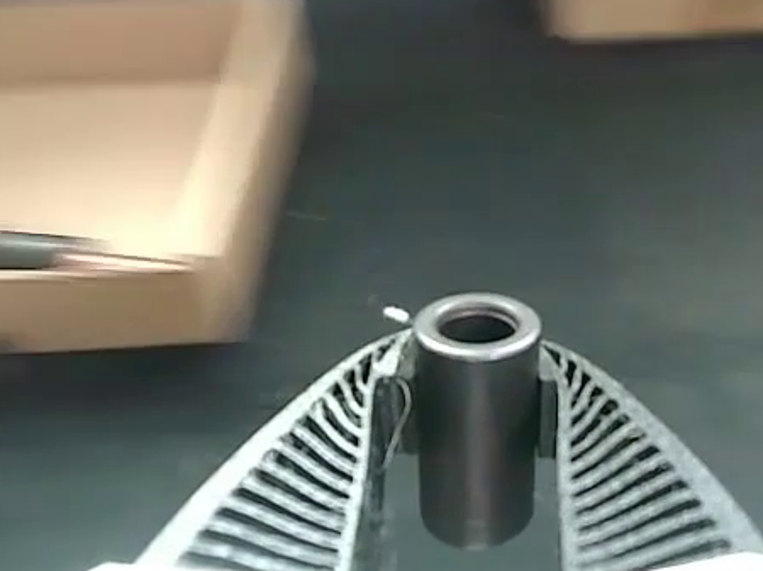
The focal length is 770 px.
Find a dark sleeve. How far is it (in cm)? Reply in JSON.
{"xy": [475, 436], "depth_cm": 11.9}
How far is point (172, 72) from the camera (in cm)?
35.8
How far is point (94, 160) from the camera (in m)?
0.32
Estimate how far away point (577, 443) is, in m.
0.11
